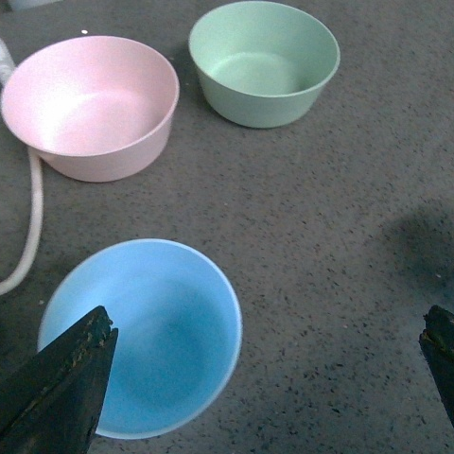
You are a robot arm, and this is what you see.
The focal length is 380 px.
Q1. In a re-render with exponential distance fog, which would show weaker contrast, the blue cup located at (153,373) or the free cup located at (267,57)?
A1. the free cup

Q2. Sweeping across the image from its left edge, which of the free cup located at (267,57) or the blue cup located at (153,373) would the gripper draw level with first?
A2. the blue cup

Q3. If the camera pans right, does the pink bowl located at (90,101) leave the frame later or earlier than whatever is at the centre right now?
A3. earlier

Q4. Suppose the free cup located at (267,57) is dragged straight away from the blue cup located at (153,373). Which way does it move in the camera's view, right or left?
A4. right

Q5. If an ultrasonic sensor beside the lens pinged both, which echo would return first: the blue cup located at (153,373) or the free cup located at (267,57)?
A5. the blue cup

